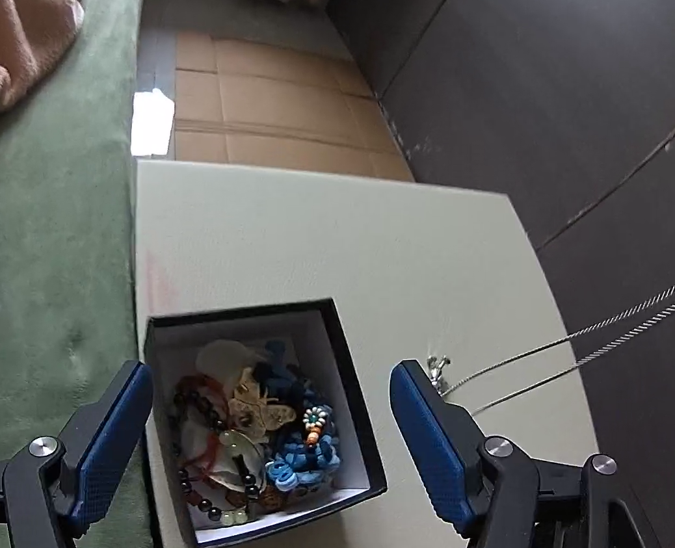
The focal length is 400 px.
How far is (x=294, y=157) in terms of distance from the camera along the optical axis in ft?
3.232

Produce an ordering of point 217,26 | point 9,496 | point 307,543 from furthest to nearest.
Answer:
1. point 217,26
2. point 307,543
3. point 9,496

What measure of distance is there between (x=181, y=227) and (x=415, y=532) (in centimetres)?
27.7

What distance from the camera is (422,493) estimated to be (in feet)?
0.836

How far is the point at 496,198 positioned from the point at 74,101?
1.560ft

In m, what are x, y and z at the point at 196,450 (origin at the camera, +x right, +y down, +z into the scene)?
(-0.071, 0.094, 0.187)

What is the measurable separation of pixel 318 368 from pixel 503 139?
850 mm

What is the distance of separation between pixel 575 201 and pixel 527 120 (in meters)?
0.221

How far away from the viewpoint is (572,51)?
0.654m

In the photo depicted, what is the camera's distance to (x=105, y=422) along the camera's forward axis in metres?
0.078

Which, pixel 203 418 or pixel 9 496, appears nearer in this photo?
pixel 9 496

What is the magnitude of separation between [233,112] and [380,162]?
0.439 meters

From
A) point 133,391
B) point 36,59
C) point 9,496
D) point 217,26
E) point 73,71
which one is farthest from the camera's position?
point 217,26

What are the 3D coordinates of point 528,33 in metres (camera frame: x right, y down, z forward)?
(0.476, -0.545, 0.741)

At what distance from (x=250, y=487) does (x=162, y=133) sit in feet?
2.878

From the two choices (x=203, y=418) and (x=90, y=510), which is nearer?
(x=90, y=510)

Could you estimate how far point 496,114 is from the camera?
87.1 centimetres

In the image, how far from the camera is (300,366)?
0.222 m

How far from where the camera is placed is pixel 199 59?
40.54 inches

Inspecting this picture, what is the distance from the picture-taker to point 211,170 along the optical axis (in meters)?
0.302

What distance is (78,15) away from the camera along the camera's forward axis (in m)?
0.295

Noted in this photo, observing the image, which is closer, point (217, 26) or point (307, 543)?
point (307, 543)

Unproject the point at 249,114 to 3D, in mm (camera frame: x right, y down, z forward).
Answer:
(-226, -428, 996)
